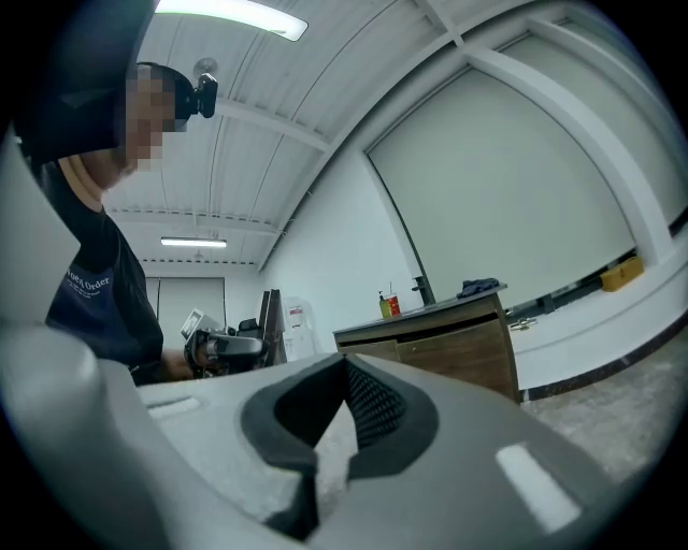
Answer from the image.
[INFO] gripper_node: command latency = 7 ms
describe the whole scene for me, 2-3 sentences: A wide fisheye camera looks out over a light grey gripper body with black textured jaws in a white room with a metal ceiling and strip lights. On the left, a person with a blurred face and something strapped to their head is holding a dark device. Further back there's a wooden desk with a couple of small containers and a dark cloth on it, next to large pale panels along the wall.
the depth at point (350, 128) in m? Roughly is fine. 1.5 metres.
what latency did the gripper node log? 7 ms
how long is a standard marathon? A marathon is about 42.2 km long.
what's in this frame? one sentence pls A fisheye view over a gripper with dark jaws, with a person in a dark shirt on the left and a wooden desk in a white-walled room behind.
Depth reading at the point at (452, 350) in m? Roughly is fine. 0.4 metres.
